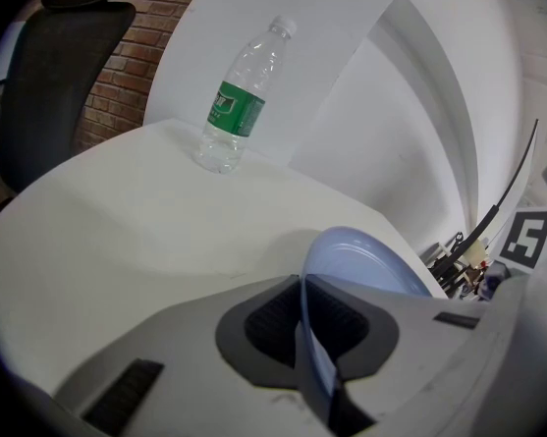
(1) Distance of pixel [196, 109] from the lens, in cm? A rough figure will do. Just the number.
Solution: 28
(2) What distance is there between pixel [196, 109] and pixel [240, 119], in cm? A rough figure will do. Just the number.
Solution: 23
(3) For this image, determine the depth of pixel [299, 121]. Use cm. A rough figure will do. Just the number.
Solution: 31
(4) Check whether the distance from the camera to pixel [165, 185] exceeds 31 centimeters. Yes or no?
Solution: no
